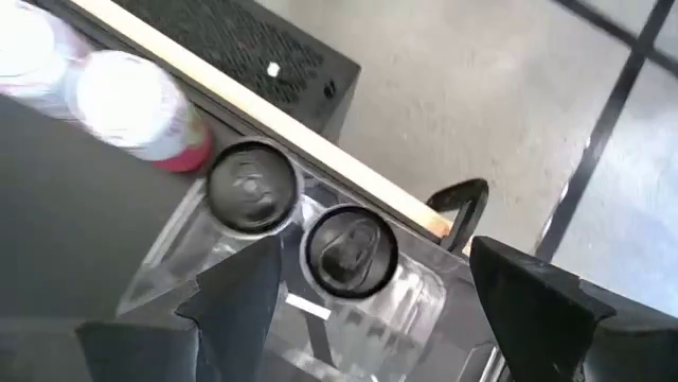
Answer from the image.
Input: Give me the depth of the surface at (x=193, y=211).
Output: 1.1 feet
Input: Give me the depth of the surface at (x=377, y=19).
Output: 4.4 feet
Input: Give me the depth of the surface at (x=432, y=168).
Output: 4.2 feet
